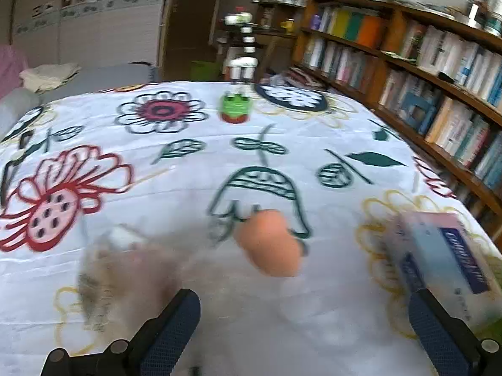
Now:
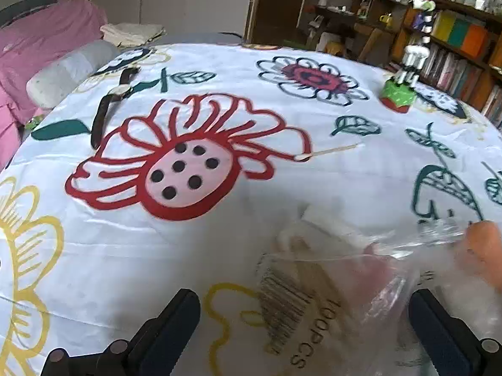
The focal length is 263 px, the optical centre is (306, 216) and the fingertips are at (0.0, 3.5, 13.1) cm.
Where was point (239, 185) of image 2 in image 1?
[79, 219]
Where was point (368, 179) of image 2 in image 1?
[172, 194]
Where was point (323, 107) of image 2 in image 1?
[157, 138]
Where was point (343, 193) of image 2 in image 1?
[149, 211]
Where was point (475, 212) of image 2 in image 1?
[292, 201]
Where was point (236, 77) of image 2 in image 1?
[97, 127]
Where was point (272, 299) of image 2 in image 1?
[88, 294]
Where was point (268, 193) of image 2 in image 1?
[97, 222]
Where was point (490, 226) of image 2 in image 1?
[266, 215]
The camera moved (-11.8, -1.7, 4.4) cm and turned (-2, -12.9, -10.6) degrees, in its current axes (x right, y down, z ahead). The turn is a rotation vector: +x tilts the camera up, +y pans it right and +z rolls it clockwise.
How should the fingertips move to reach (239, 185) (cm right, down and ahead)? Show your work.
Same point in image 1: (79, 219)
Lens distortion: too large to triangulate
Depth ≈ 17.2 cm
Right of the camera = (x - centre x) * depth / focal length = (239 - 306) * 17.2 / 263 = -4.4 cm
Down from the camera = (y - centre y) * depth / focal length = (185 - 216) * 17.2 / 263 = -2.0 cm
Offset = (right, down, depth) - fingertips = (-4.4, -2.0, 17.2) - (0.0, 3.5, 13.1) = (-4.4, -5.5, 4.1) cm
Between the fingers? no
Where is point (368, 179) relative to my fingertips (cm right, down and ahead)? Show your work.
Same point in image 1: (172, 194)
Lens distortion: too large to triangulate
Depth ≈ 20.7 cm
Right of the camera = (x - centre x) * depth / focal length = (368 - 306) * 20.7 / 263 = 4.9 cm
Down from the camera = (y - centre y) * depth / focal length = (179 - 216) * 20.7 / 263 = -2.9 cm
Offset = (right, down, depth) - fingertips = (4.9, -2.9, 20.7) - (0.0, 3.5, 13.1) = (4.9, -6.4, 7.6) cm
Between the fingers? no
